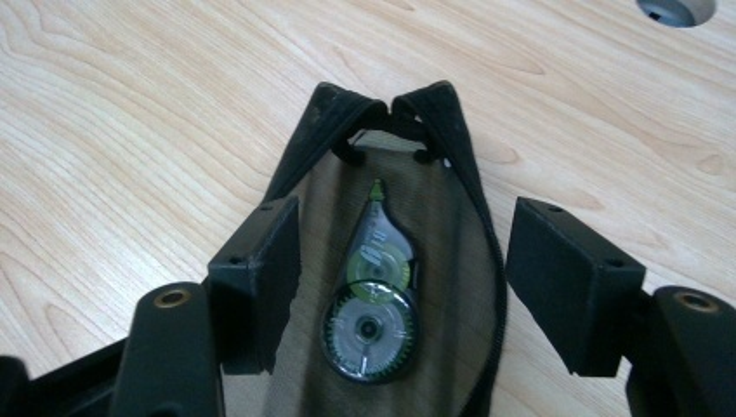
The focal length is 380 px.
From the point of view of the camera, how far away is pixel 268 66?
251mm

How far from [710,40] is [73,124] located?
0.413 meters

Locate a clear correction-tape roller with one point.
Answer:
[374, 304]

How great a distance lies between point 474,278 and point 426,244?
0.031 m

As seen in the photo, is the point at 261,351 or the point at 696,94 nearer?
the point at 261,351

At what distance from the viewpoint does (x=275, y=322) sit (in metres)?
0.082

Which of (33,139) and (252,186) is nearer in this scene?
(252,186)

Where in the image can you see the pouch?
(391,261)

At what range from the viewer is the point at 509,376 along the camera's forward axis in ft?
0.586

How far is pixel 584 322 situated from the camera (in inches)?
2.85

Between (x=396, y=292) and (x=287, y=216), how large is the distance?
3.89 inches

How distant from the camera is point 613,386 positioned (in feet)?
0.573

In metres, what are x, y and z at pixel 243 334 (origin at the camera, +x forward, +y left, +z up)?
(0.073, 0.024, -0.024)

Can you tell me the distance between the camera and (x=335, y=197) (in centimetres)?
21.5

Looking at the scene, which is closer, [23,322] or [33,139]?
[23,322]

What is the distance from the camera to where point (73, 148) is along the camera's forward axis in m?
0.237

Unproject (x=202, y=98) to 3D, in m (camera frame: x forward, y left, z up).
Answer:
(0.245, 0.108, 0.072)

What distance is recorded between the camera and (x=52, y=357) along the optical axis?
0.635ft

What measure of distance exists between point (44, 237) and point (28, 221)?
16 millimetres
